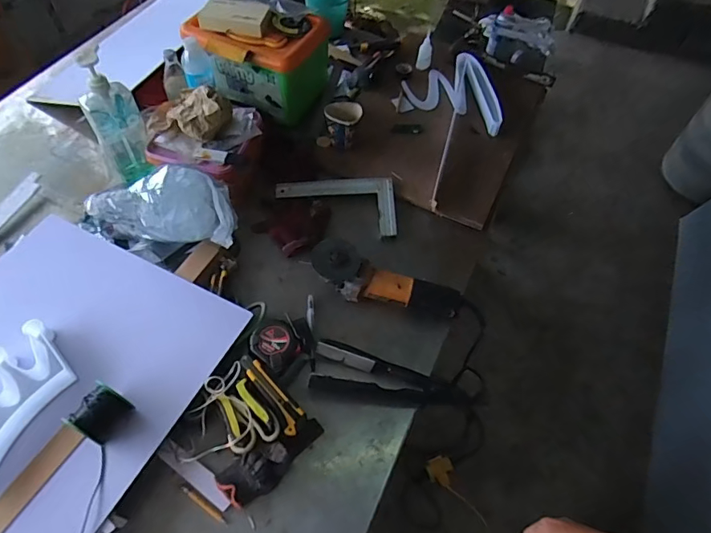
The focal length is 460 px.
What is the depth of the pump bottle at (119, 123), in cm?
92.1
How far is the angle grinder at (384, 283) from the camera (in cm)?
85.1
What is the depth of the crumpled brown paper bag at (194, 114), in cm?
92.7
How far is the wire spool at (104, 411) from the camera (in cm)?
67.6
